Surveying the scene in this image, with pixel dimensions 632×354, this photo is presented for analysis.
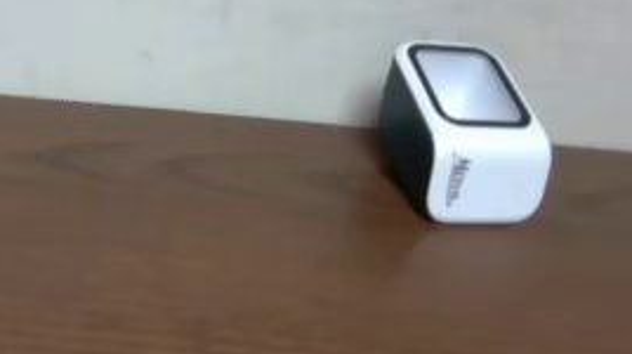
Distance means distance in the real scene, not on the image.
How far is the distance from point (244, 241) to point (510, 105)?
0.211 metres

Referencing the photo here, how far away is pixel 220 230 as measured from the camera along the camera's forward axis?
1.503 ft

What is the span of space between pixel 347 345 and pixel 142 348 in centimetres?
10.5

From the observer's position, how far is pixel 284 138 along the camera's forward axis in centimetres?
59.8

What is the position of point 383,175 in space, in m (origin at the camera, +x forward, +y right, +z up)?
(0.574, 0.046, 0.000)

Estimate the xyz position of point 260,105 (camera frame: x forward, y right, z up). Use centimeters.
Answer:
(61.0, -4.6, 5.6)

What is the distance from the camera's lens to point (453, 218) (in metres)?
0.522

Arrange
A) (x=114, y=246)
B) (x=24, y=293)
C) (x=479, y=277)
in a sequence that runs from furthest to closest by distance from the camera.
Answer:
(x=479, y=277) → (x=114, y=246) → (x=24, y=293)

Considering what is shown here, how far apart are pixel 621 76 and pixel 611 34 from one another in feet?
0.134

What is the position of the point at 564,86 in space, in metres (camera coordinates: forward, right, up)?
(0.667, 0.197, 0.072)

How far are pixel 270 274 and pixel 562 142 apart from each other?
36.1 centimetres

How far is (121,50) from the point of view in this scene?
22.13 inches

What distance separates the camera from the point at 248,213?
1.585 feet

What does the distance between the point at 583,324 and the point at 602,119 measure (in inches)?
11.10

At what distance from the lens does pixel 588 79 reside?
670 mm

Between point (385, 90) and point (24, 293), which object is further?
point (385, 90)

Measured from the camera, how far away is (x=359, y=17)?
595 millimetres

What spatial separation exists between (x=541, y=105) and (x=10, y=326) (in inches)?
18.91

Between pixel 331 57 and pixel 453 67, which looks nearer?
pixel 453 67

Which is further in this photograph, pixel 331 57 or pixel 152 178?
pixel 331 57

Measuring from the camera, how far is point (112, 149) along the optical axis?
0.517 metres

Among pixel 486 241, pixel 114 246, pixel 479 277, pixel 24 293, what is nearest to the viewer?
pixel 24 293

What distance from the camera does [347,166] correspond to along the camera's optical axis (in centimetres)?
57.4
